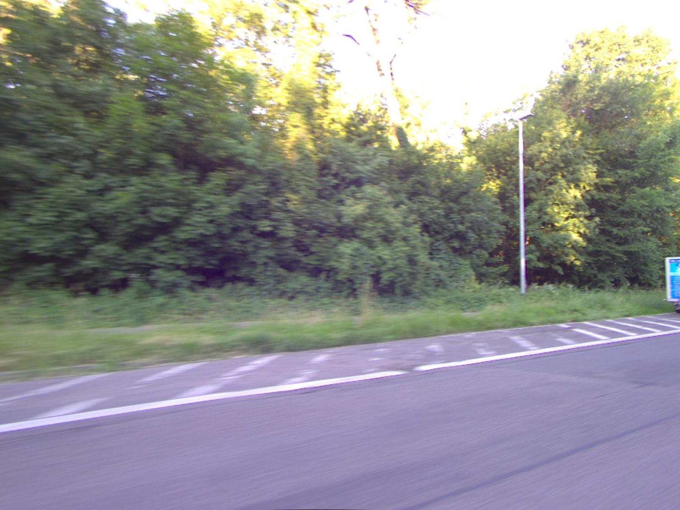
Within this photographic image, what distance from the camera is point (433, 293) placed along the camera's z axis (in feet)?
57.8

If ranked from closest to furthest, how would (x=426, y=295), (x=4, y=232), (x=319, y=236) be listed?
(x=4, y=232) < (x=319, y=236) < (x=426, y=295)

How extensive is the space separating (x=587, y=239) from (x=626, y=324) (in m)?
15.9

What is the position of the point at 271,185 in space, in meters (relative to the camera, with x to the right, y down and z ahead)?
(-2.37, -2.30, 14.46)

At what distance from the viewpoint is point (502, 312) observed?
1294 centimetres

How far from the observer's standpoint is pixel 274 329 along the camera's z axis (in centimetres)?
940

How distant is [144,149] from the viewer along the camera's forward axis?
1196cm

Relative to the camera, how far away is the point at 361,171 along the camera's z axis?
669 inches

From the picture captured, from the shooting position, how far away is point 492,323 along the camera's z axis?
12.1 meters

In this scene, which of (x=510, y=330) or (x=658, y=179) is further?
(x=658, y=179)

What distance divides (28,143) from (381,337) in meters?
10.2

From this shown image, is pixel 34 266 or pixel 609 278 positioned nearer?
pixel 34 266

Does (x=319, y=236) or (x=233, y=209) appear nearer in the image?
(x=233, y=209)

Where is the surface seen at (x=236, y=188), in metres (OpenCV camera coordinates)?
(-3.29, -2.02, 13.21)

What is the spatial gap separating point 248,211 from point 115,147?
14.3 ft

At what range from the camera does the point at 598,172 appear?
26261mm

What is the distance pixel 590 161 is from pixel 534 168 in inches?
137

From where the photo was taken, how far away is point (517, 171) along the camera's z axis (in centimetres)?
2487

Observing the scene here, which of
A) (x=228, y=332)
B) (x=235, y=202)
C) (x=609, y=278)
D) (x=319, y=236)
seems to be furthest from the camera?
(x=609, y=278)

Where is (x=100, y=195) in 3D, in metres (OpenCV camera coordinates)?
(-6.68, -1.59, 11.42)

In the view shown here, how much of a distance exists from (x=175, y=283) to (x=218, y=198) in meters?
2.76

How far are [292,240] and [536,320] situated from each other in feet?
27.4

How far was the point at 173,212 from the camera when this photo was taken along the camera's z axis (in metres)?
11.9
